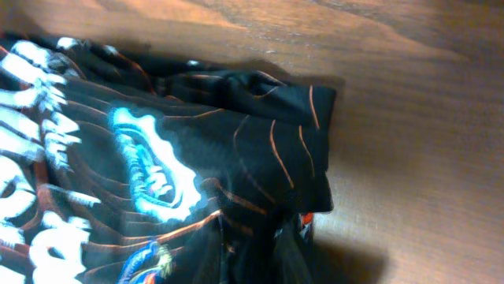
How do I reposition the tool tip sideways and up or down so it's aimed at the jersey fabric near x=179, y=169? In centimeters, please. 3.4 to the left, 0.8 up
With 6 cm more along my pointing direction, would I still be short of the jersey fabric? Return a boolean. False
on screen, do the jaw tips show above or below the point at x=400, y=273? Above
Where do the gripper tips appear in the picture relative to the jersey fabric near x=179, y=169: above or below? Below
